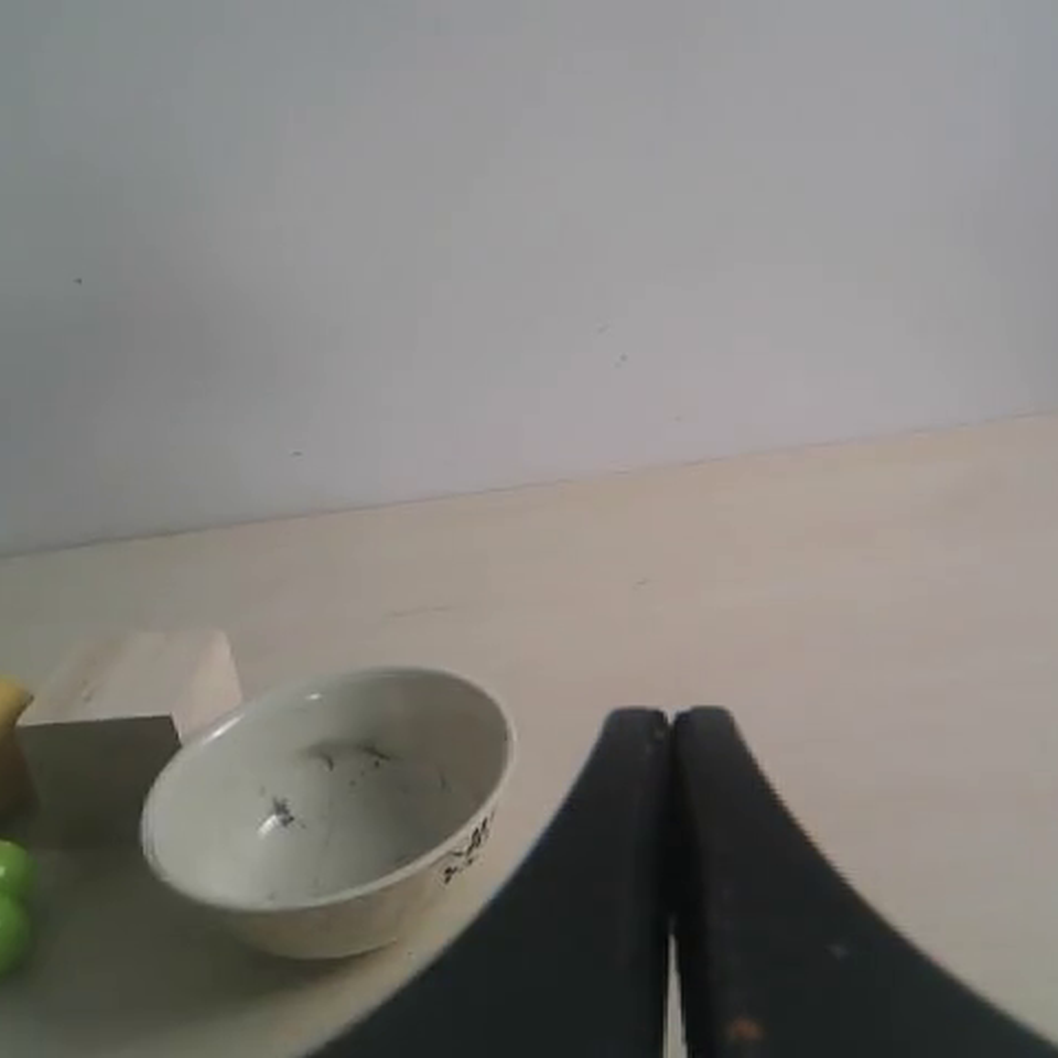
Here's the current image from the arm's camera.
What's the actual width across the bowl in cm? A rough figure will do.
Approx. 12 cm.
